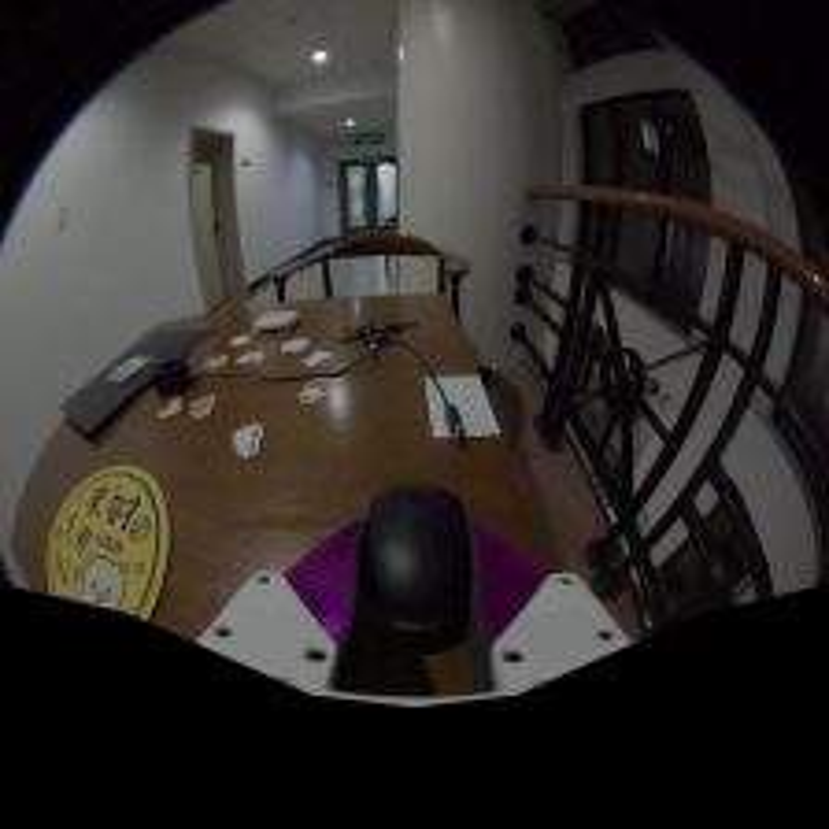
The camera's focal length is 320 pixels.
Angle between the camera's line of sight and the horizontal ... 37°
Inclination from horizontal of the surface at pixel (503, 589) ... 31°
